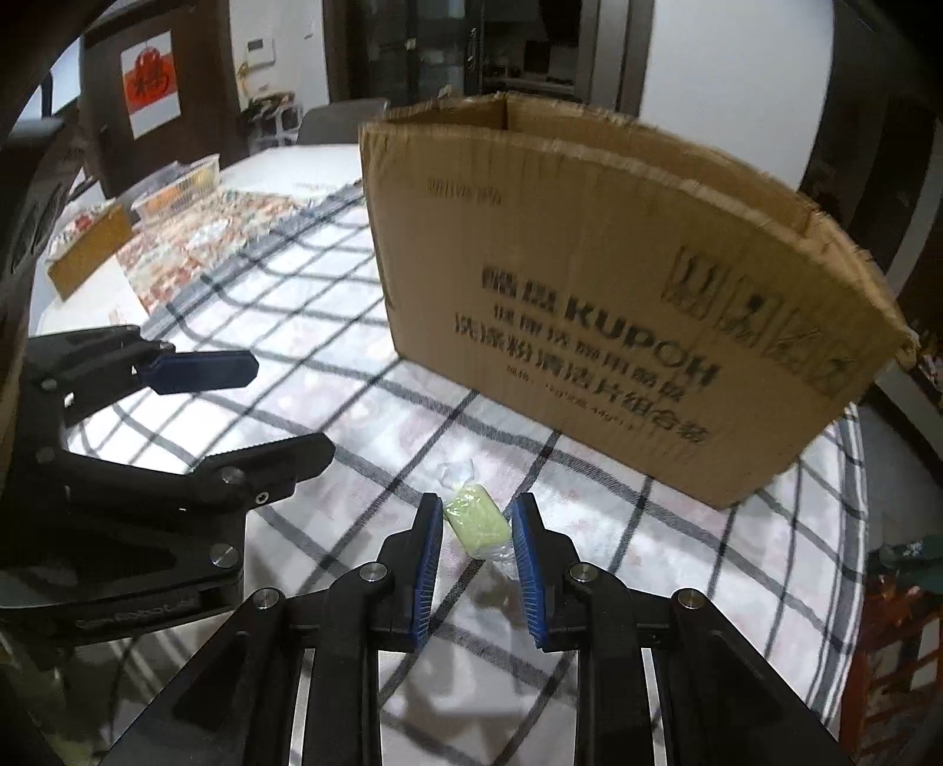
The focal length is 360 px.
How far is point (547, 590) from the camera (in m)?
0.075
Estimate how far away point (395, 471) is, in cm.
19.2
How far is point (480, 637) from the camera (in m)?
0.142
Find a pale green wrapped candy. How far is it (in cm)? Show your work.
Position in the image: (477, 522)
Endpoints: (454, 535), (499, 508)
Size in pixels = √((499 - 454)² + (535 - 508)²) = 52 px
Actual size ≈ 2.4 cm
Depth = focal length × actual size / size in pixels = 360 × 2.4 / 52 = 16.6 cm
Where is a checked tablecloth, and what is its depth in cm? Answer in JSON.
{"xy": [329, 376], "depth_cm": 23.1}
